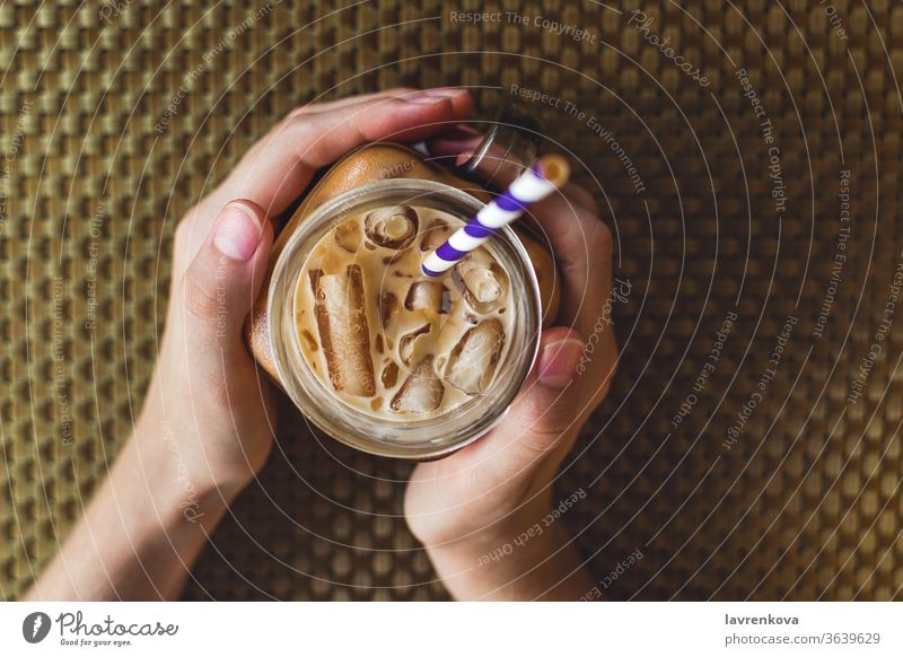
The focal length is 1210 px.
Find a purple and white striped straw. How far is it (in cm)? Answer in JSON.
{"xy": [499, 212], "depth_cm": 27.3}
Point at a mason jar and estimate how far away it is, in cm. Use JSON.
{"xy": [401, 427], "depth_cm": 31.1}
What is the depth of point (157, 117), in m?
0.354
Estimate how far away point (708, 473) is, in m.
0.361
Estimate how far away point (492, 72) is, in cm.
35.1
